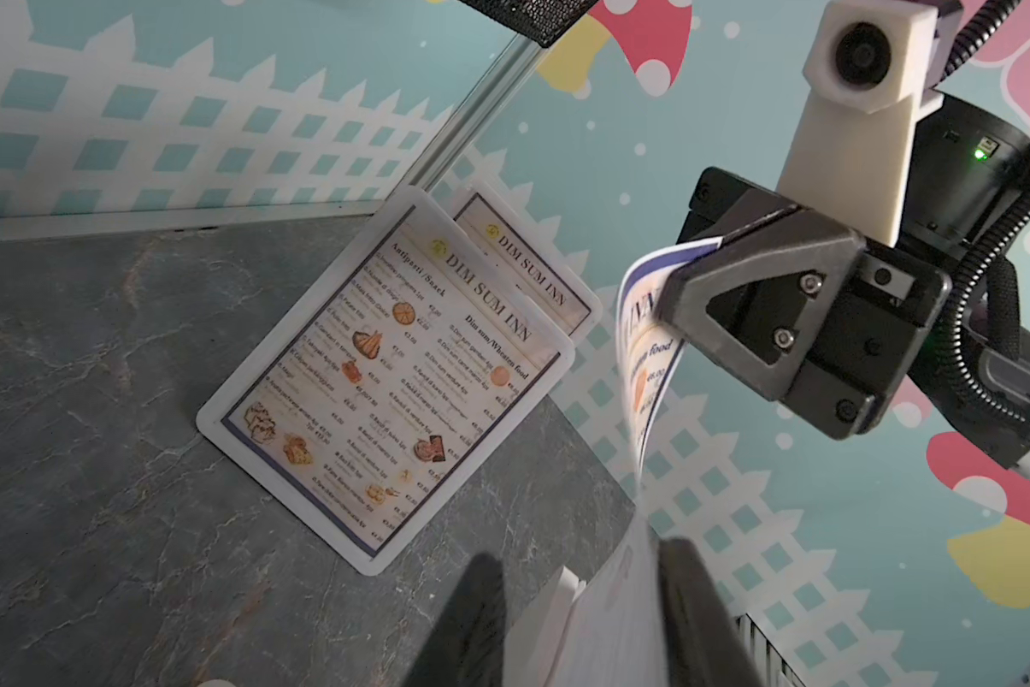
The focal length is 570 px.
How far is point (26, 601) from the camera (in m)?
0.283
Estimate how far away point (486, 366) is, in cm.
41.1
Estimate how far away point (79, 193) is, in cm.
45.9
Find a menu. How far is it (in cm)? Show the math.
Location: (420, 357)
Edges: (292, 487), (494, 268)
Size in pixels = sqrt((494 - 292)**2 + (487 - 268)**2) = 298 px
Actual size ~ 20.7 cm
Depth = focal length * actual size / size in pixels = 570 * 20.7 / 298 = 39.6 cm
